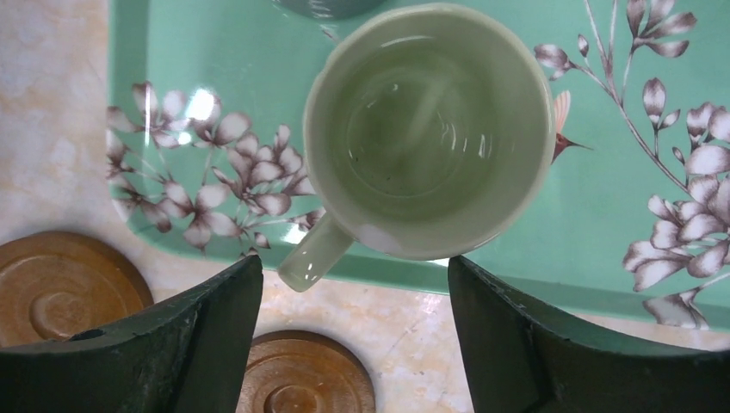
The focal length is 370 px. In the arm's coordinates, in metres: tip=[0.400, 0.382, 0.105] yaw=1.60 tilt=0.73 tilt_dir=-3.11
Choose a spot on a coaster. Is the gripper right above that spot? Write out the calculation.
Coaster: at (71, 284)
Spot straight below the gripper: (357, 224)
Gap right in the image ≈ -0.176 m
Gap up in the image ≈ -0.038 m
Image right, in the arm's axes = (cos(yaw), sin(yaw)) = (cos(1.60), sin(1.60)) = (-0.029, 1.000)
Image up, in the arm's axes = (-sin(yaw), cos(yaw)) = (-1.000, -0.029)
Move = gap right · image right + gap up · image up = -0.176 · (-0.029, 1.000) + (-0.038) · (-1.000, -0.029) = (0.043, -0.175) m
Goal = tip + move = (0.400, 0.382) + (0.043, -0.175) = (0.443, 0.207) m
Distance to move = √(0.043² + (-0.175)²) = 0.180 m
Lined up (within 0.02 m)? 0.180 ≥ 0.02, so no
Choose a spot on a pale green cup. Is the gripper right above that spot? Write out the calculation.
Pale green cup: at (427, 212)
Spot straight below the gripper: (357, 224)
Gap right in the image ≈ 0.038 m
Gap up in the image ≈ 0.011 m
Image right, in the arm's axes = (cos(yaw), sin(yaw)) = (cos(1.60), sin(1.60)) = (-0.029, 1.000)
Image up, in the arm's axes = (-sin(yaw), cos(yaw)) = (-1.000, -0.029)
Move = gap right · image right + gap up · image up = 0.038 · (-0.029, 1.000) + 0.011 · (-1.000, -0.029) = (-0.012, 0.038) m
Goal = tip + move = (0.400, 0.382) + (-0.012, 0.038) = (0.388, 0.420) m
Distance to move = √((-0.012)² + 0.038²) = 0.040 m
Lined up (within 0.02 m)? 0.040 ≥ 0.02, so no
